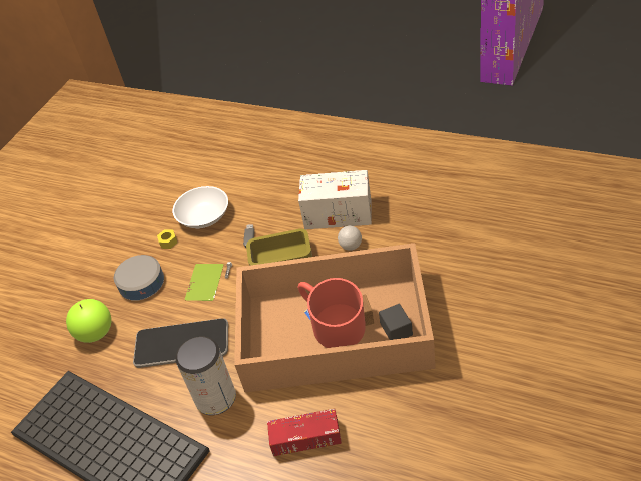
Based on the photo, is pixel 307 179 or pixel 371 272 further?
pixel 307 179

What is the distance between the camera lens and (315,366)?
3.984 ft

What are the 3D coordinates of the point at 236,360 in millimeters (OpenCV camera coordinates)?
(-127, 181, 1206)

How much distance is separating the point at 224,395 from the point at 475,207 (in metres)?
0.580

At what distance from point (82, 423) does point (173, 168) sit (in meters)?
0.612

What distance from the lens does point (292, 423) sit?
116.6 centimetres

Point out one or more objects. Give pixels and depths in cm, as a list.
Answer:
- bowl (200, 207): 156.2 cm
- keyboard (106, 436): 121.3 cm
- box (335, 199): 142.6 cm
- can (139, 277): 141.1 cm

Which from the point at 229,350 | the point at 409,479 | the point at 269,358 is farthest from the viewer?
the point at 229,350

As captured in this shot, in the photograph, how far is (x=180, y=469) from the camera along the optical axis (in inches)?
45.52

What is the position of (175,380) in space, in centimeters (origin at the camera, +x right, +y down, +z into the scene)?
(-23.4, 22.6, 128.8)

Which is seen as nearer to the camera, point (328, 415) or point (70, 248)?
point (328, 415)

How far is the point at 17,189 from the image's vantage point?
5.536 feet

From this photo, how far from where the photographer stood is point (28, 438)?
1.233m

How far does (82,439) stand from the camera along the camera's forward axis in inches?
47.96

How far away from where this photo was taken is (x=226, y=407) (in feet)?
4.024

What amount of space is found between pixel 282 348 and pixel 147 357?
226 mm

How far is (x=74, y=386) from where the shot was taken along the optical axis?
1.287 m

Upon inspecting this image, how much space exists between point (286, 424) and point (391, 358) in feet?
0.610
